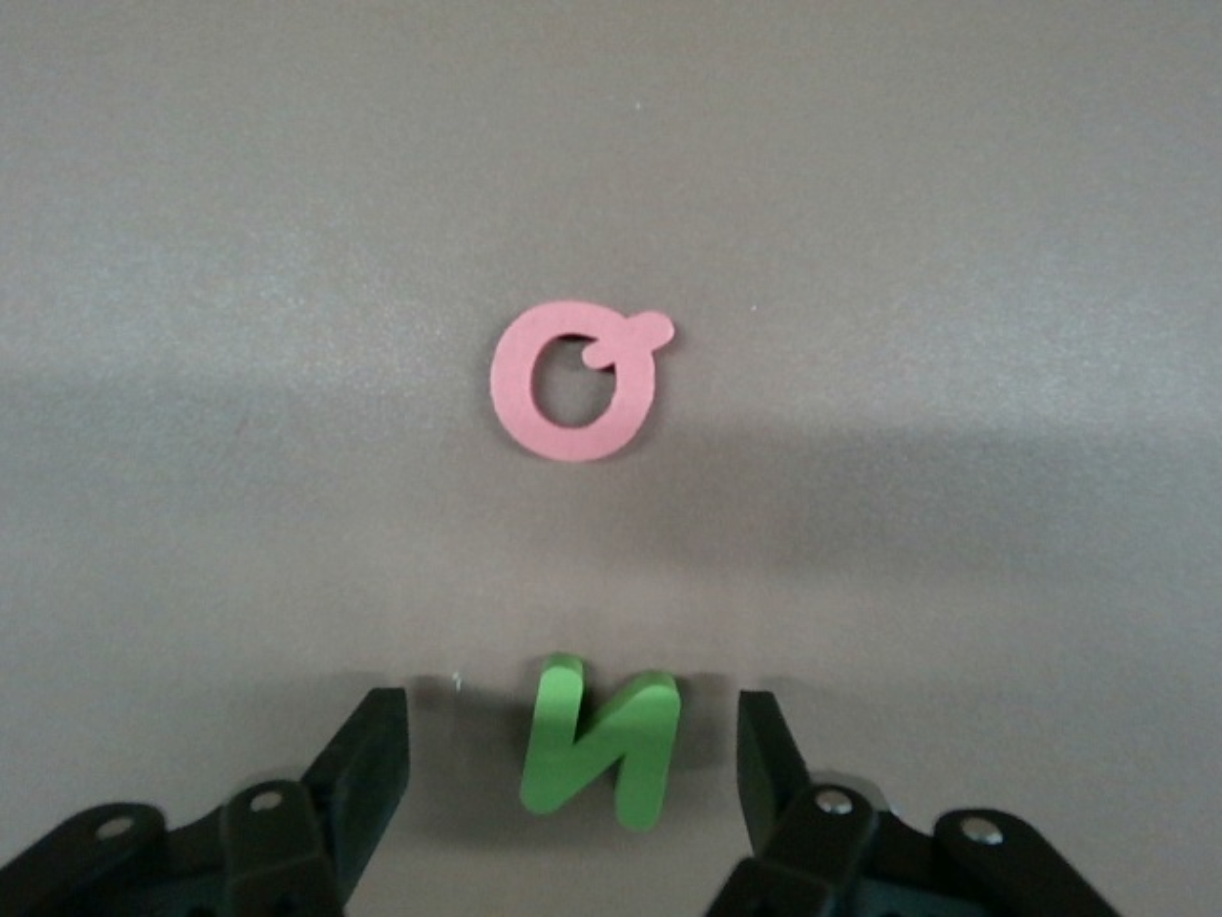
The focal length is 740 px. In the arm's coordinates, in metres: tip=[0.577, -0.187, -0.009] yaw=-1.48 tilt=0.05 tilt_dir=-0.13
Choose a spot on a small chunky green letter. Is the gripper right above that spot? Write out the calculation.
Small chunky green letter: at (602, 736)
Spot straight below the gripper: (570, 746)
Gap right in the image ≈ 0.008 m
Gap up in the image ≈ 0.006 m
Image right, in the arm's axes = (cos(yaw), sin(yaw)) = (cos(-1.48), sin(-1.48)) = (0.091, -0.996)
Image up, in the arm's axes = (-sin(yaw), cos(yaw)) = (0.996, 0.091)
Move = gap right × image right + gap up × image up = 0.008 × (0.091, -0.996) + 0.006 × (0.996, 0.091) = (0.007, -0.007) m
New position = tip + move = (0.577, -0.187) + (0.007, -0.007) = (0.584, -0.194) m
Distance to move = √(0.007² + (-0.007)²) = 0.010 m
Lined up (within 0.02 m)? 0.010 < 0.02, so yes
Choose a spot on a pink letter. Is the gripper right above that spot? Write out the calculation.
Pink letter: at (575, 383)
Spot straight below the gripper: (570, 746)
Gap right in the image ≈ 0.003 m
Gap up in the image ≈ 0.080 m
Image right, in the arm's axes = (cos(yaw), sin(yaw)) = (cos(-1.48), sin(-1.48)) = (0.091, -0.996)
Image up, in the arm's axes = (-sin(yaw), cos(yaw)) = (0.996, 0.091)
Move = gap right × image right + gap up × image up = 0.003 × (0.091, -0.996) + 0.080 × (0.996, 0.091) = (0.080, 0.004) m
New position = tip + move = (0.577, -0.187) + (0.080, 0.004) = (0.657, -0.183) m
Distance to move = √(0.080² + 0.004²) = 0.080 m
Lined up (within 0.02 m)? 0.080 ≥ 0.02, so no
